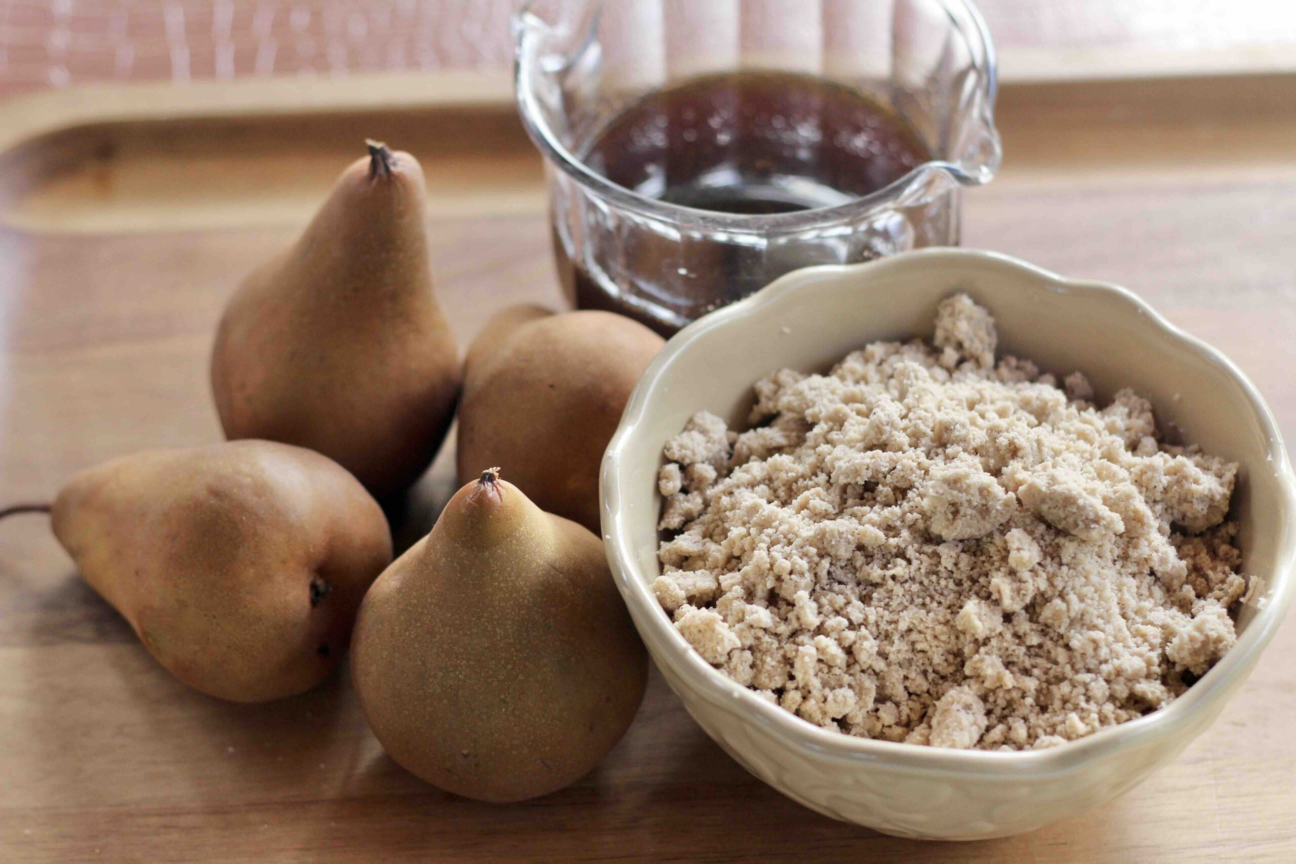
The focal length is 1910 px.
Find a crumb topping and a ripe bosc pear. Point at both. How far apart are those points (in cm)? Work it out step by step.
Crumb topping: at (949, 548), depth ≈ 45.3 cm
Ripe bosc pear: at (346, 333), depth ≈ 53.1 cm
Offset in the image plane ≈ 16.5 cm
Depth offset = 53.1 − 45.3 = 7.8 cm
Total distance = √(offset in the image plane² + depth offset²) = √(16.5² + 7.8²) = 18.3 cm
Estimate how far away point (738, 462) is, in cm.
49.9
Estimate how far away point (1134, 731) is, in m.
0.418
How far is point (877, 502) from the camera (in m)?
0.463
